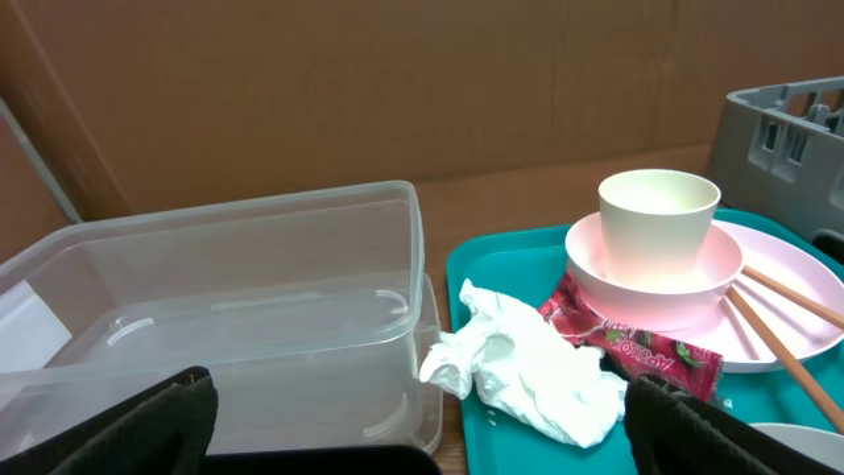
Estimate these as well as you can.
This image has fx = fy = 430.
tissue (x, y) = <529, 372>
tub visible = Yes.
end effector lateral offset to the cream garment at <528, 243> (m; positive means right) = Not found.
